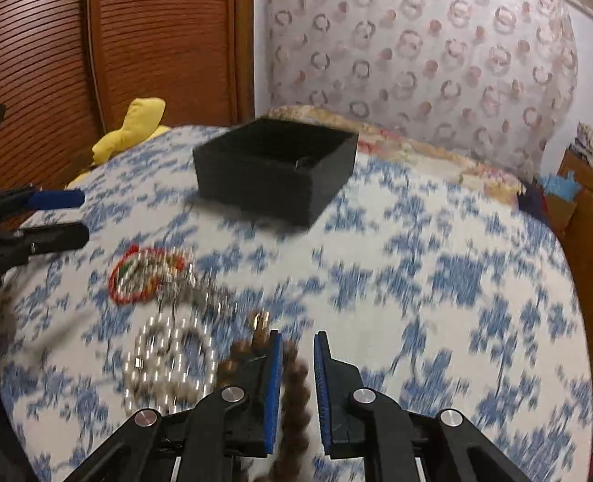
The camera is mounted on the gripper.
From the camera's viewpoint, the closer of the spot at pixel (302, 80) and the spot at pixel (528, 180) is the spot at pixel (528, 180).
The spot at pixel (238, 48) lies at roughly 115 cm from the camera.
The actual distance between the spot at pixel (302, 80) and the spot at pixel (136, 323) is close to 227 cm.
Measured point to point, the spot at pixel (205, 286) and the spot at pixel (238, 48) are 140 cm apart.
The spot at pixel (528, 180) lies at a distance from the spot at pixel (129, 202) of about 231 cm.
The distance from the camera to the spot at pixel (129, 202) exceeds that to the spot at pixel (136, 323) by 12 cm.
